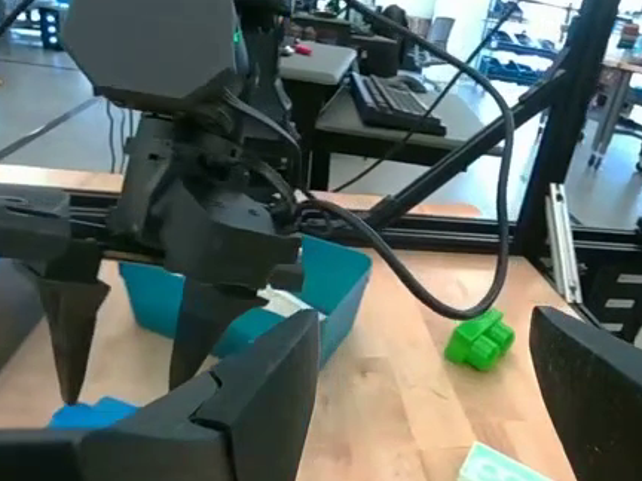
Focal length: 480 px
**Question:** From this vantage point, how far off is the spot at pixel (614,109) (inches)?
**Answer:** 165.9 inches

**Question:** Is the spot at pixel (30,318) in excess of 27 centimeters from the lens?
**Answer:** yes

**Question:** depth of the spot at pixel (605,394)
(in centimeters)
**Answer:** 7.1 centimeters

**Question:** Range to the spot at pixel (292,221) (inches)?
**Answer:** 10.2 inches

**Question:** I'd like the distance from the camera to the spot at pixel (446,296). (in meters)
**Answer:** 0.511 meters

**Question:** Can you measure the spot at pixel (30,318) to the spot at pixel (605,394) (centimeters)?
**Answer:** 41.8 centimeters

